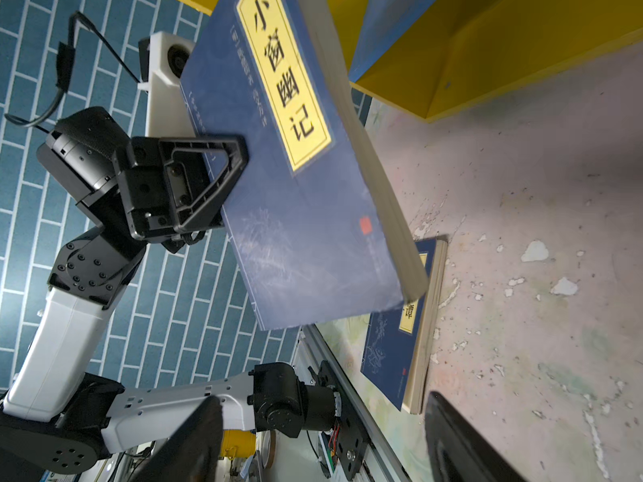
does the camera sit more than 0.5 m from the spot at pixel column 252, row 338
Yes
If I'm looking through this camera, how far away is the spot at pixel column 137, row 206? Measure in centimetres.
The camera is 18.1 cm from the spot at pixel column 137, row 206.
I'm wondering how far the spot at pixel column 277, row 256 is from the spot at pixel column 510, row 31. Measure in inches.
They're about 13.8 in apart.
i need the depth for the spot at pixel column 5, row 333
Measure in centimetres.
56.8 cm, roughly.
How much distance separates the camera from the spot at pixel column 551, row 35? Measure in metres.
Estimated at 0.260 m.
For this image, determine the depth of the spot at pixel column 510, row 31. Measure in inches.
12.0 in or so.
